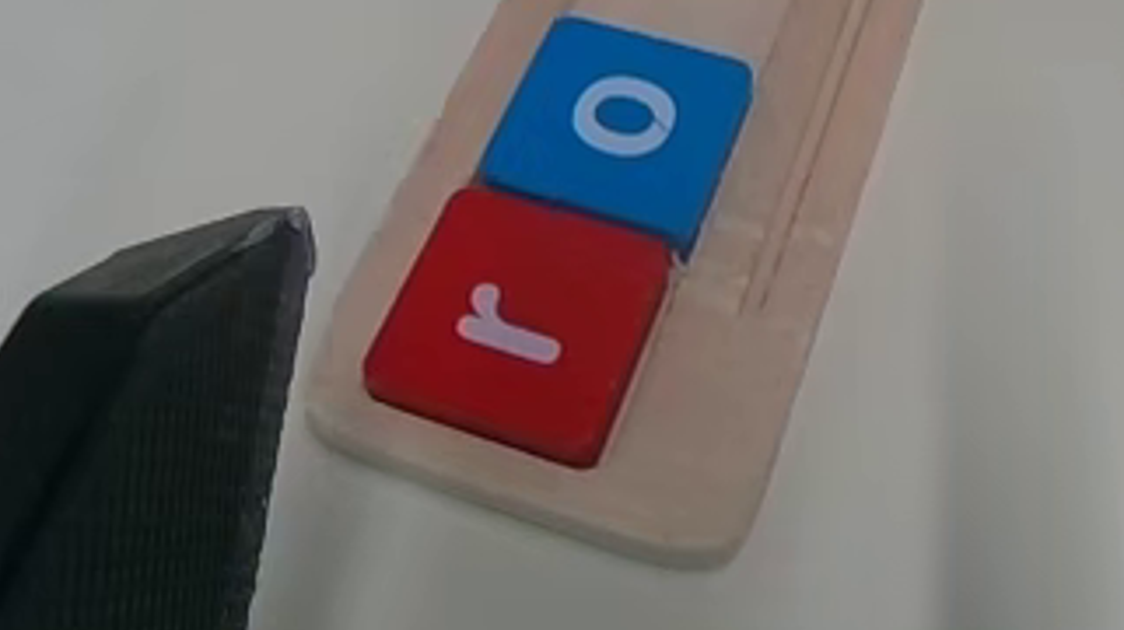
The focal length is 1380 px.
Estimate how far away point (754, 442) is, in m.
0.15
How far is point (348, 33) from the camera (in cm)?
19.4
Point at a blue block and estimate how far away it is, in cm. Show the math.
Pixel: (618, 131)
Edge pixels: (519, 89), (724, 160)
Size in pixels = sqrt((724 - 519)^2 + (160 - 89)^2) = 217 px
Actual size: about 2.8 cm
Distance from the camera = focal length * actual size / size in pixels = 1380 * 2.8 / 217 = 17.8 cm
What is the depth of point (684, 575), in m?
0.14
